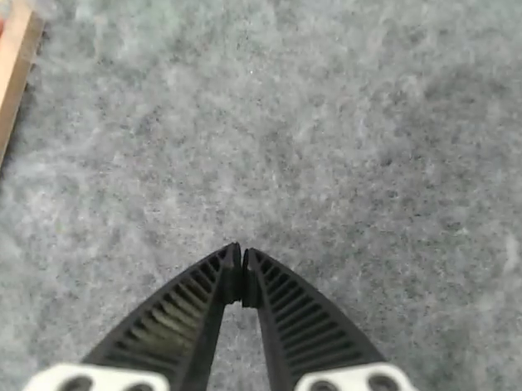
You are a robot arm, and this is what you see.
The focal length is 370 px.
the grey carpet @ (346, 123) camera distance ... 0.149 meters
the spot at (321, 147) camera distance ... 0.148 meters
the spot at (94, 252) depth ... 0.143 meters
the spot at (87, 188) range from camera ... 0.147 meters
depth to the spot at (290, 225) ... 0.142 meters
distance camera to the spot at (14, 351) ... 0.138 meters
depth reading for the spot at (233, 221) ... 0.143 meters
